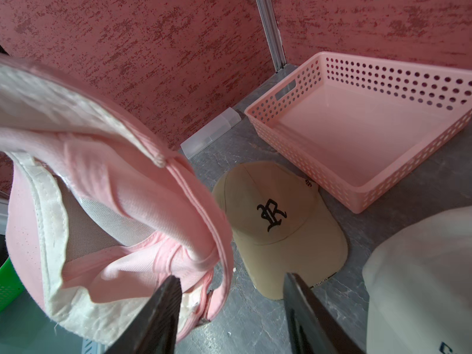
Query: lateral delta fingertips to the tan cap
A rough figure will do.
Result: right: 0.07 m
Query: how far forward must the claw go to be level with the tan cap
A rough figure will do.
Result: 0.19 m
